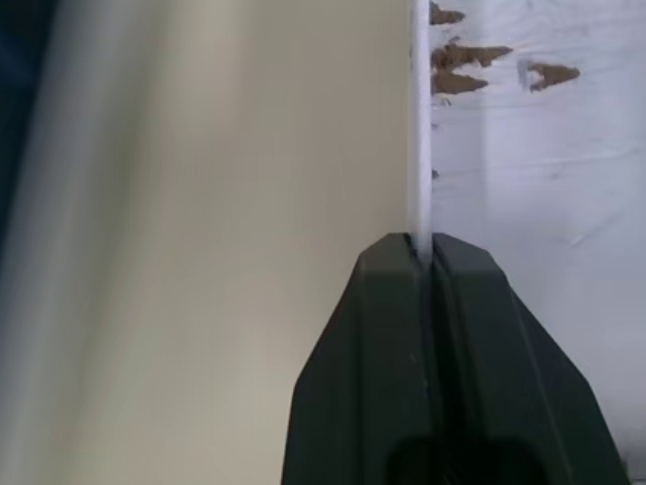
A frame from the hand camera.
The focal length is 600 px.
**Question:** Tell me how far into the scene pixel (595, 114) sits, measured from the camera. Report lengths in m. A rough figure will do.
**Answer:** 0.11

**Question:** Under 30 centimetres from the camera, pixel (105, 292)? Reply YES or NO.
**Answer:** YES.

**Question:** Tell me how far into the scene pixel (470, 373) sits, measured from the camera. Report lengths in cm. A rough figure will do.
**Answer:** 6

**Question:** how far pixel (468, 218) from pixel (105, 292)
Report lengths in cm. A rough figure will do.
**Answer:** 8

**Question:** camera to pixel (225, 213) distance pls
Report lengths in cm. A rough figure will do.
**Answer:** 13

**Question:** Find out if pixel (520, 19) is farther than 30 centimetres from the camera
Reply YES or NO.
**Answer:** NO.

